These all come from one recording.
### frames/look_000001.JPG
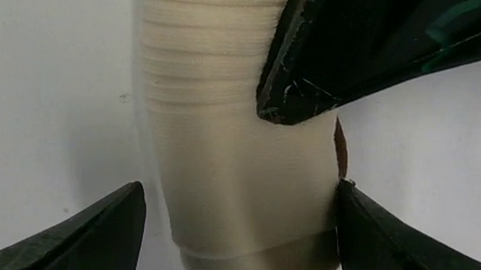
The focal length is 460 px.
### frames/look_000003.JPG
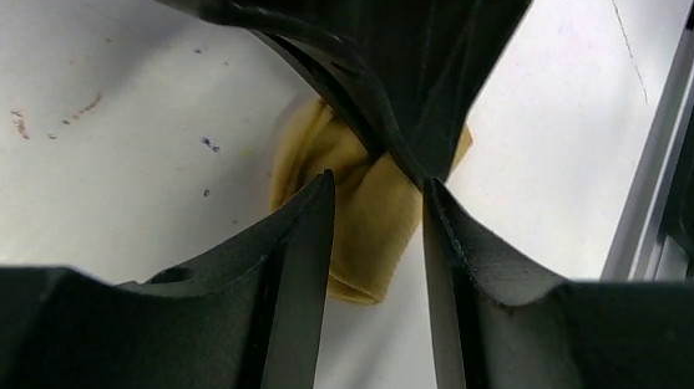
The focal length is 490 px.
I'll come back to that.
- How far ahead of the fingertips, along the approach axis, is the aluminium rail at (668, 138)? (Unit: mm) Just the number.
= 103
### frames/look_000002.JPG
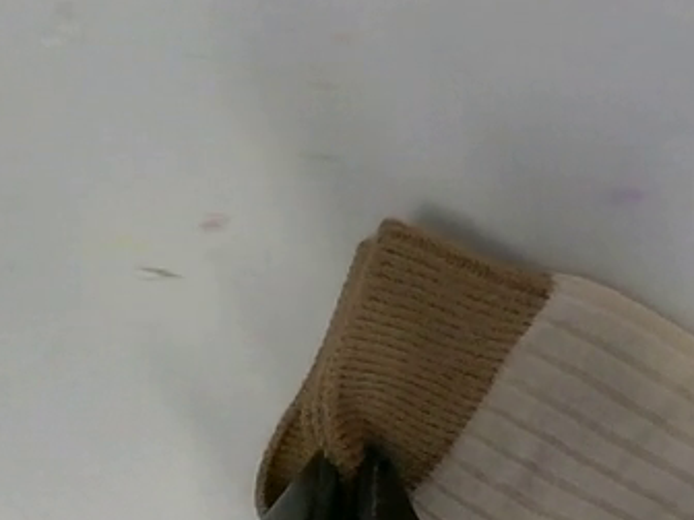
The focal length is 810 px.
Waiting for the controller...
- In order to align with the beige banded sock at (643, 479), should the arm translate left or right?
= right
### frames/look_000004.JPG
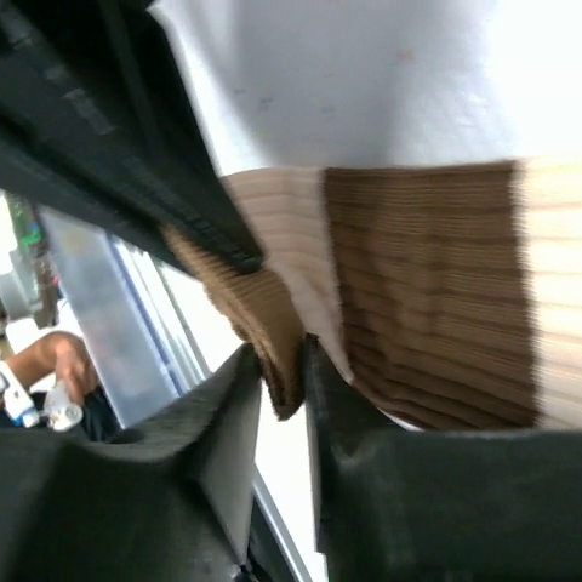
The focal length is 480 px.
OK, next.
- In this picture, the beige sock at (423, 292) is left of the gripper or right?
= right
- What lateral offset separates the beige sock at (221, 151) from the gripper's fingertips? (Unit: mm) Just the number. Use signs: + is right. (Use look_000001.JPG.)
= -4
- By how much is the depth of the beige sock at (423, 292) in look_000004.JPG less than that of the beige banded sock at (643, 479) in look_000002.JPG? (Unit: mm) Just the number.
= 23
